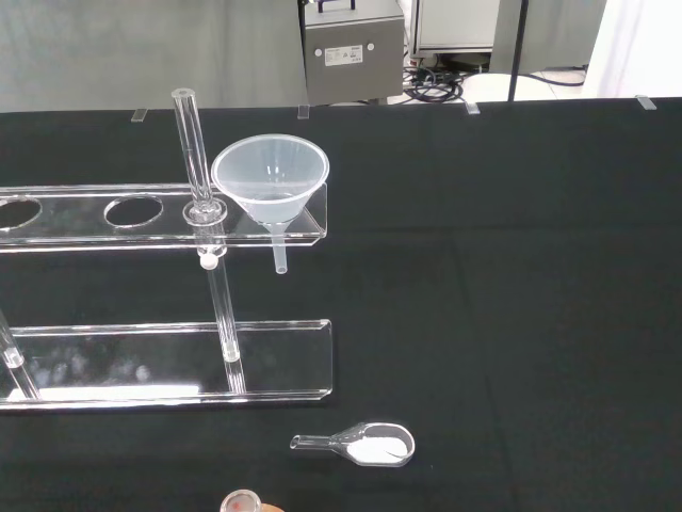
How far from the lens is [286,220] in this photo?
509mm

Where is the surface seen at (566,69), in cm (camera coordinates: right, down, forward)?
(78.5, -66.3, 232.2)

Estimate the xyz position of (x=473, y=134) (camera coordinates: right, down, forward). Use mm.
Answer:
(197, -186, 994)

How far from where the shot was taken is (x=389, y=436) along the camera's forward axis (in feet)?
1.887

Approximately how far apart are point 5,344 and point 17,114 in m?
0.575

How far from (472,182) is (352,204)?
173mm

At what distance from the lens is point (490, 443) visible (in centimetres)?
57.8

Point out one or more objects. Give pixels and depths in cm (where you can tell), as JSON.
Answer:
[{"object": "funnel", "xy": [270, 182], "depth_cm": 53.1}, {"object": "thin clear post", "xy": [192, 149]}]

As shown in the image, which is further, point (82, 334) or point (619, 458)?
point (82, 334)

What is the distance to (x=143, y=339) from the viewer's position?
0.673 meters

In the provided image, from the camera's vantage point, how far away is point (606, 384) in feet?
2.059

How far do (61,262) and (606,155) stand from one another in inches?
29.45

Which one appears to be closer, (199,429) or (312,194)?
(312,194)

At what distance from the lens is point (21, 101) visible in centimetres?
169.5

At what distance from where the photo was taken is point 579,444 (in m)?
0.577

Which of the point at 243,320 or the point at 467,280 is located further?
the point at 467,280

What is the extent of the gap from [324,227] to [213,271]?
11.7 centimetres

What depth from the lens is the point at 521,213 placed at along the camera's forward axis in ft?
2.752
